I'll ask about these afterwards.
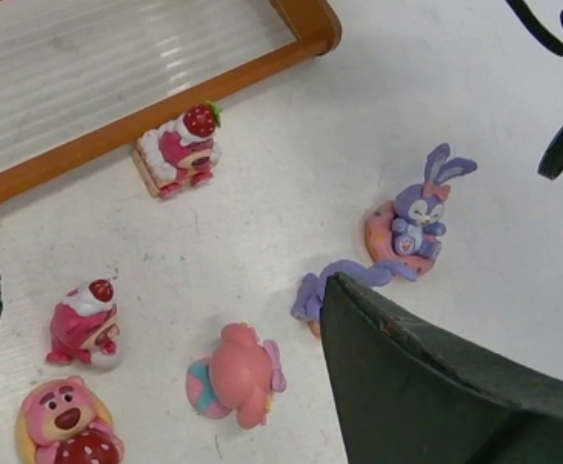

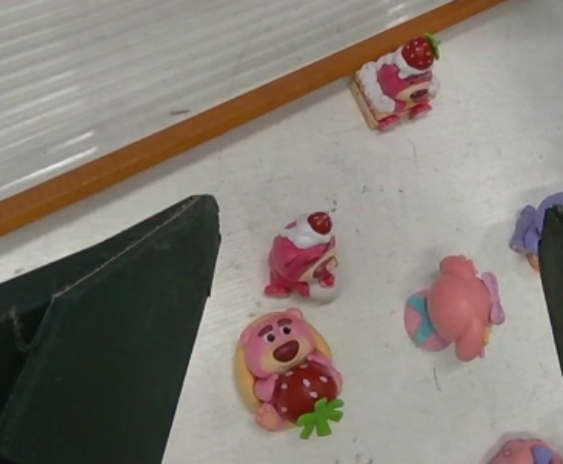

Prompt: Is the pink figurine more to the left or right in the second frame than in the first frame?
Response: Right

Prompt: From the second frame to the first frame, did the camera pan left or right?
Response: Right

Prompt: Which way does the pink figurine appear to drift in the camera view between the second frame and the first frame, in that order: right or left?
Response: Left

